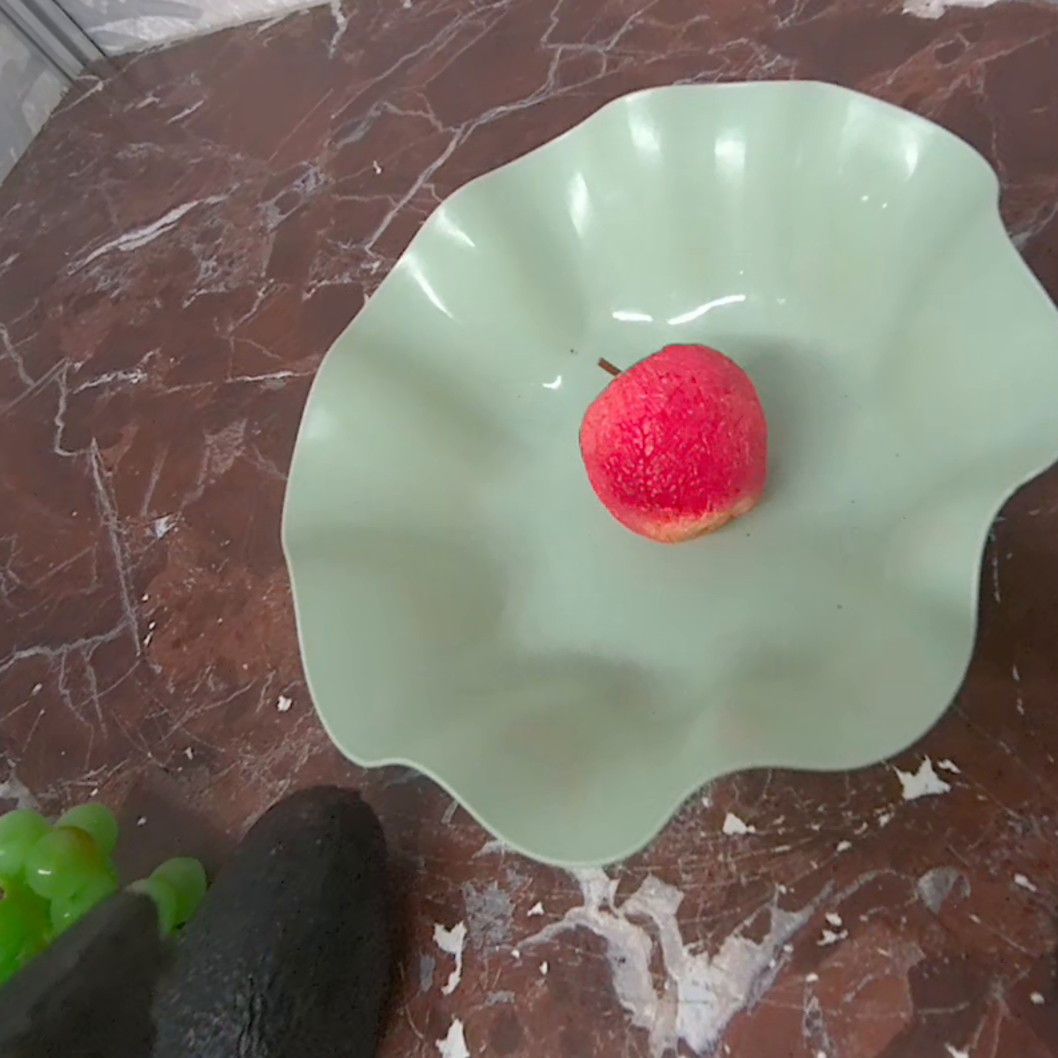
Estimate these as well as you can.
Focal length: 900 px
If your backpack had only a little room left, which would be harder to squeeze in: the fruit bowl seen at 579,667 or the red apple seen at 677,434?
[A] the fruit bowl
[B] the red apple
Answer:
A
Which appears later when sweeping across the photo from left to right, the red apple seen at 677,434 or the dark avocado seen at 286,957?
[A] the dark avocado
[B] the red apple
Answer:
B
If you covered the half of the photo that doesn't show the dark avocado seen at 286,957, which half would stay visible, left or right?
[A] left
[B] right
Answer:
A
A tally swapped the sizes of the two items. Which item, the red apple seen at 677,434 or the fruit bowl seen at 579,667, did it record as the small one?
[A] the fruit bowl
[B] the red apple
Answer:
A
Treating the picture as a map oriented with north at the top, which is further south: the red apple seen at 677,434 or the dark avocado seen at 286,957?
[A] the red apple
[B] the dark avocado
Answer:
B
